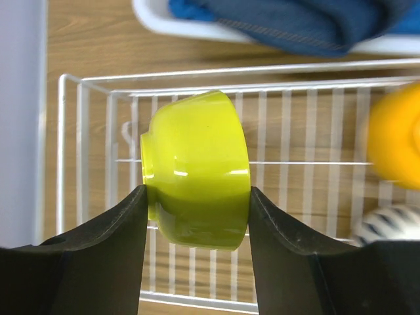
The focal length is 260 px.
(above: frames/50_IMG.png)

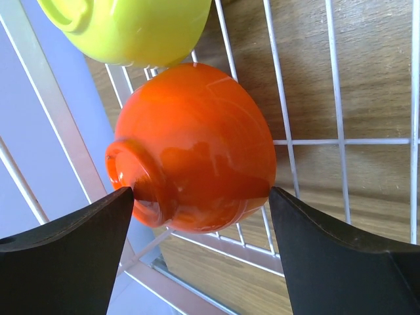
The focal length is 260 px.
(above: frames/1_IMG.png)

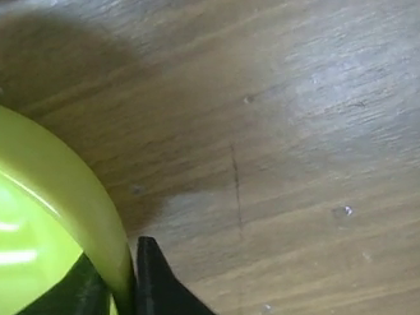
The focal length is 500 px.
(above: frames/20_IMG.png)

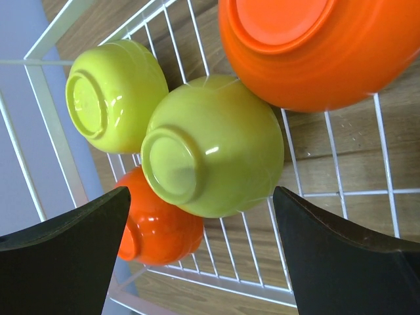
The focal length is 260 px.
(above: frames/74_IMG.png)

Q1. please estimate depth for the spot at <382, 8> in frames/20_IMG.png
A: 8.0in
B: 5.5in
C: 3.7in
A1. B: 5.5in

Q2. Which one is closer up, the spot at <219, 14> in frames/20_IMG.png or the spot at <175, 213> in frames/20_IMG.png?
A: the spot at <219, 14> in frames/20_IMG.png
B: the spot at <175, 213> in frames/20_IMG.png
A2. A: the spot at <219, 14> in frames/20_IMG.png

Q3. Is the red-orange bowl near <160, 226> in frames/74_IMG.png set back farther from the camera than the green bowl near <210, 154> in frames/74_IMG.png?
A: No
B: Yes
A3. B: Yes

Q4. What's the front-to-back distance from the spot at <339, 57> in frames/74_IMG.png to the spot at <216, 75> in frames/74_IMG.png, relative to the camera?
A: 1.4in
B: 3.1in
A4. B: 3.1in

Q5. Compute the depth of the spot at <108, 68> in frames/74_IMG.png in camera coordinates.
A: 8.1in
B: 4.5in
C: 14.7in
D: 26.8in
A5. A: 8.1in

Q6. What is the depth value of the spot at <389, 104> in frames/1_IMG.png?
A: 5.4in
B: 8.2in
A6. A: 5.4in

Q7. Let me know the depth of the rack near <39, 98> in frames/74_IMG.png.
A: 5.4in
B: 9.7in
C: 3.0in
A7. B: 9.7in

